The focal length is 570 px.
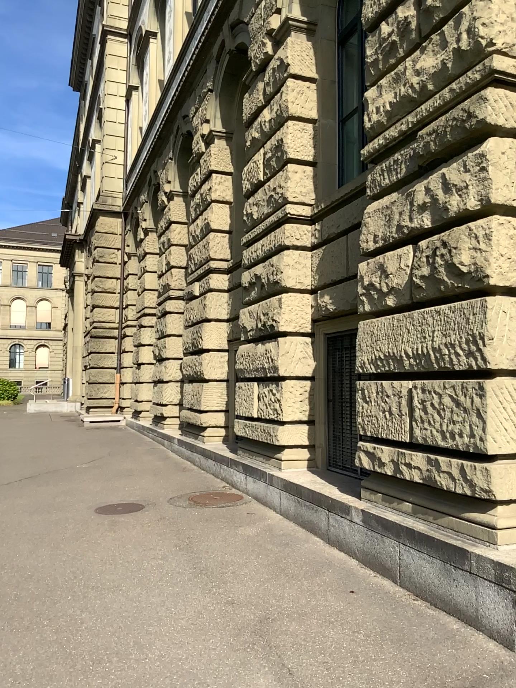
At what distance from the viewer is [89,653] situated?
9.97 feet

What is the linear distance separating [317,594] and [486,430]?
1530mm

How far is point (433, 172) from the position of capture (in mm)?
4082

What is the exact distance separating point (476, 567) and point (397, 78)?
3.68m

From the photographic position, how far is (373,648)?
3090 mm

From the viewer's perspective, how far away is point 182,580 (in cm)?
394

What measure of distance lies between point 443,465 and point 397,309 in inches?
47.2

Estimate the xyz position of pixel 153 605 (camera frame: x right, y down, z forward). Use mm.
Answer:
(-654, 1690, 3607)

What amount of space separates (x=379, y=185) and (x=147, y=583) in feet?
11.6

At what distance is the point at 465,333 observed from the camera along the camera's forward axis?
11.8 feet

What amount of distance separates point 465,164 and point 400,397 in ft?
5.50

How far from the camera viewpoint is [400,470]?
4.23 m

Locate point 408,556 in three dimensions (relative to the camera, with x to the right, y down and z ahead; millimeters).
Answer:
(1023, 1483, 3863)

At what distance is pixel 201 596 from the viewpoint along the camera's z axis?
373 cm

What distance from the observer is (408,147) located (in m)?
4.41

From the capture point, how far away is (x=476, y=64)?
3.77 m

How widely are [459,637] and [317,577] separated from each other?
1052mm

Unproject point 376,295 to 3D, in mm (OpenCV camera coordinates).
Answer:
(962, -330, 4613)
